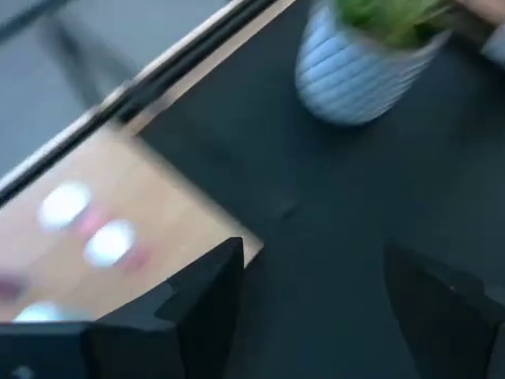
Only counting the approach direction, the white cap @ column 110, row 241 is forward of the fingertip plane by 7 in.
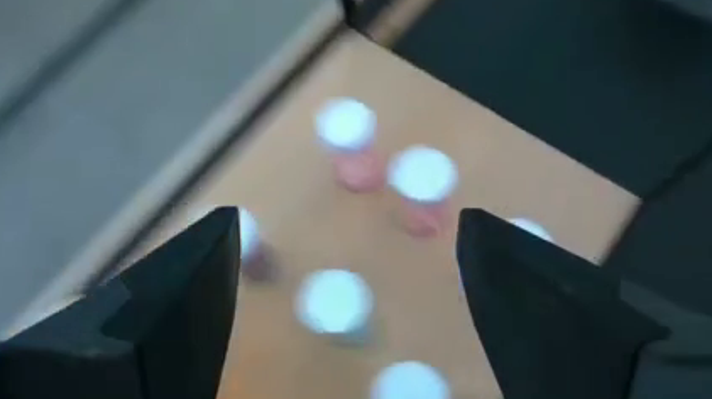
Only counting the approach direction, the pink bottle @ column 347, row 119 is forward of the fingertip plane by 6 in.
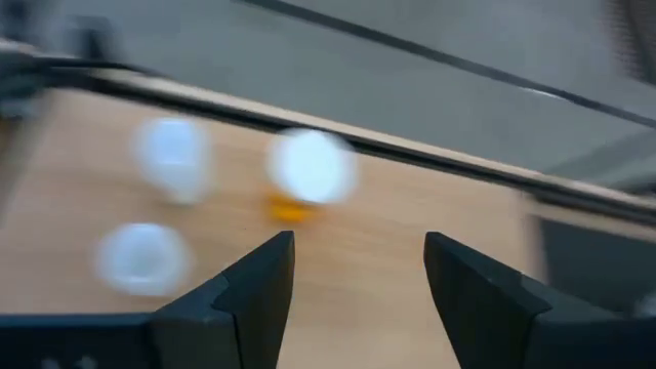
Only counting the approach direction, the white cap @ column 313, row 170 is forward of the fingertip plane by 3 in.
